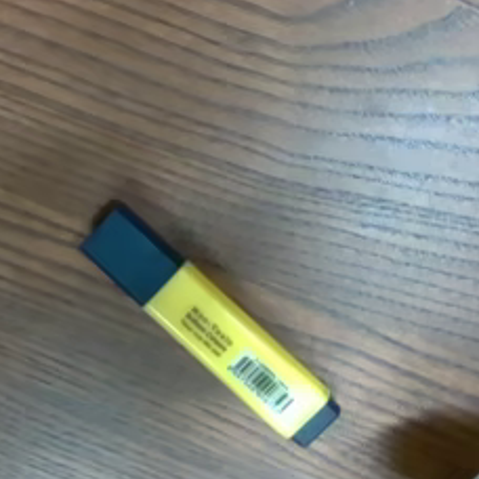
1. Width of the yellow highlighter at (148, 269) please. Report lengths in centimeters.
2.5 cm
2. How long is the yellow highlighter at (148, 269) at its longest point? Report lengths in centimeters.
11.4 cm
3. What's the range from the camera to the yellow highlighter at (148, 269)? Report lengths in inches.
9.9 in
